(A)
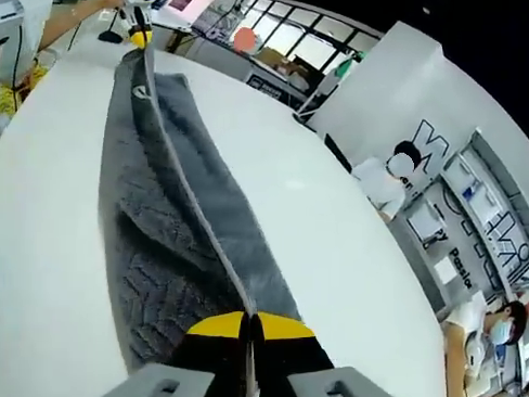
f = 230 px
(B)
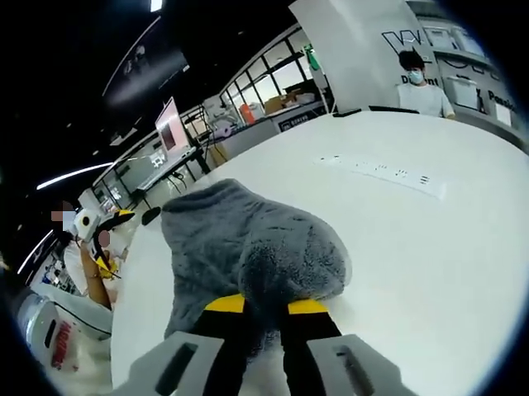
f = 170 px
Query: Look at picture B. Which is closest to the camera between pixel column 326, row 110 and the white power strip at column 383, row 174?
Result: The white power strip at column 383, row 174 is closer to the camera.
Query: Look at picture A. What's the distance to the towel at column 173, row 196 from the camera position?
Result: Its depth is about 24.7 centimeters.
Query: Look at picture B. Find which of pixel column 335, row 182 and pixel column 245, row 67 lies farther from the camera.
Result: Pixel column 245, row 67 lies farther out.
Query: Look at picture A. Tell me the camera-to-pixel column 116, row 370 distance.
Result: 11.3 centimeters.
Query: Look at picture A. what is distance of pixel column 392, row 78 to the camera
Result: Roughly 231.6 centimeters.
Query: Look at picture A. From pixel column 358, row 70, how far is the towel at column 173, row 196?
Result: It's about 330.6 centimeters.
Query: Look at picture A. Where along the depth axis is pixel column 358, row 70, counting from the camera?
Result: I'd estimate 262.7 centimeters.
